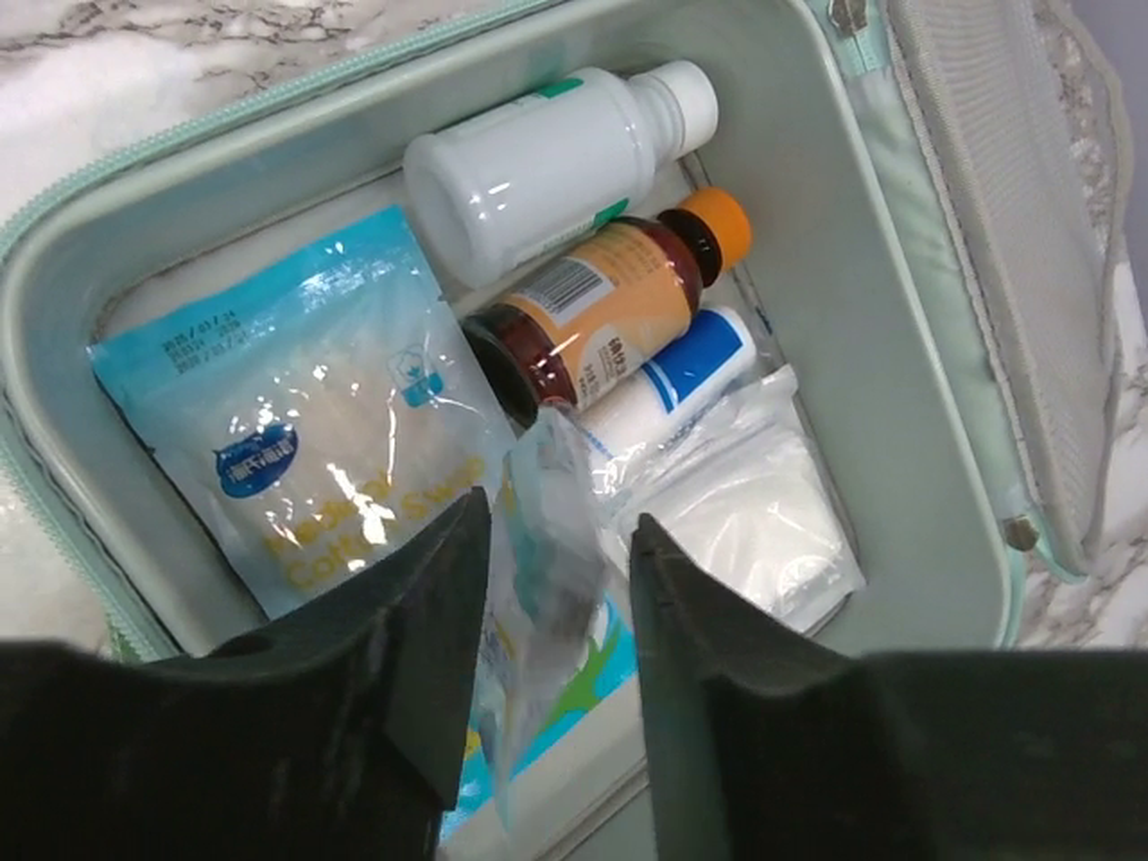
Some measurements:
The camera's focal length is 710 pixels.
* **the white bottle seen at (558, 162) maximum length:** 0.11 m
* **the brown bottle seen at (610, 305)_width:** 0.04 m
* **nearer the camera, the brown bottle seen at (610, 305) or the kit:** The brown bottle
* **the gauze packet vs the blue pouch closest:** The blue pouch
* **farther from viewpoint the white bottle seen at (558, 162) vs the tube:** The tube
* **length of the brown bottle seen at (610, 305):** 0.10 m
